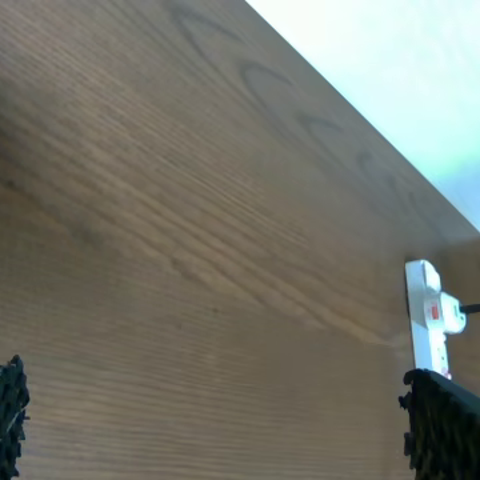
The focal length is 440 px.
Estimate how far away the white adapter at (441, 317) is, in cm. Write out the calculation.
Actual size ≈ 7.2 cm
Edge pixels: (411, 321), (465, 315)
Apparent size = sqrt((465 - 411)^2 + (321 - 315)^2) = 54 px
Distance = focal length * actual size / apparent size = 440 * 7.2 / 54 = 58.7 cm
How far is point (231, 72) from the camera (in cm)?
44.3
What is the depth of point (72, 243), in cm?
27.3
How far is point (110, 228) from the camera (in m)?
0.295
